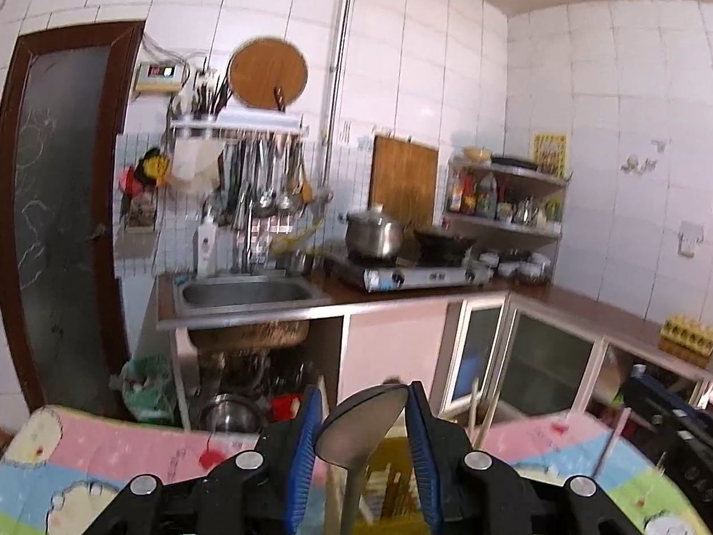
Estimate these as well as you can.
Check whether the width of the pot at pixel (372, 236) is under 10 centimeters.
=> nope
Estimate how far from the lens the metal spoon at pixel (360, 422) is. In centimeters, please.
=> 11.7
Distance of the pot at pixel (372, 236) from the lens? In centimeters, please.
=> 137.8
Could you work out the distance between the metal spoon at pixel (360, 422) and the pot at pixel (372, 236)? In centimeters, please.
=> 130.2
